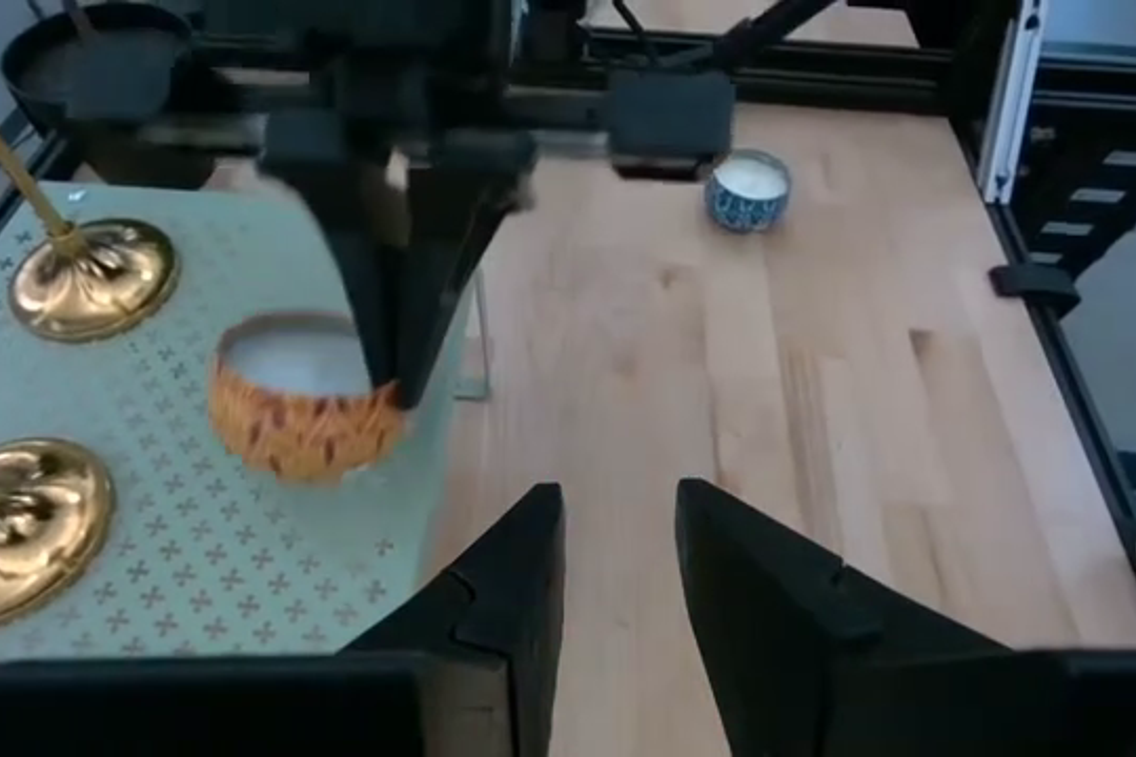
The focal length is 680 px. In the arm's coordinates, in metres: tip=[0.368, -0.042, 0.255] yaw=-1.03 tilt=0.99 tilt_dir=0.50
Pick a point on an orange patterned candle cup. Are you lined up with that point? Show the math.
Orange patterned candle cup: at (303, 411)
Where the gripper would land if it went straight down: (541, 754)
Error right in the image ~ -0.076 m
Error up in the image ~ 0.058 m
Image right, in the arm's axes = (cos(yaw), sin(yaw)) = (cos(-1.03), sin(-1.03)) = (0.515, -0.857)
Image up, in the arm's axes = (-sin(yaw), cos(yaw)) = (0.857, 0.515)
Move = error right * image right + error up * image up = -0.076 * (0.515, -0.857) + 0.058 * (0.857, 0.515) = (0.011, 0.095) m
Goal = tip + move = (0.368, -0.042) + (0.011, 0.095) = (0.379, 0.053) m
Distance to move = sqrt(0.011**2 + 0.095**2) = 0.096 m
Lined up (within 0.02 m)? 0.096 >= 0.02, so no
